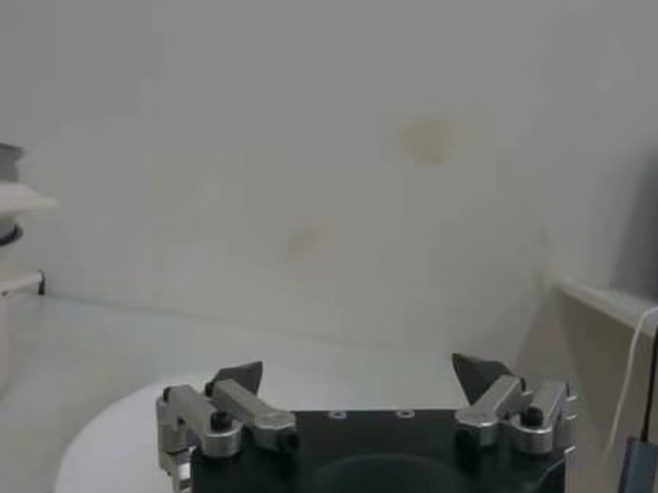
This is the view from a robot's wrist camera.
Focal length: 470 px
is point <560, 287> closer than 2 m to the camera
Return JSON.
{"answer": true}
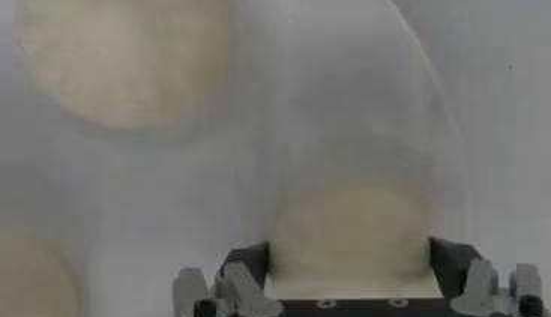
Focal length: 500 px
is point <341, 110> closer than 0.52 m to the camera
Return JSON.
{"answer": true}
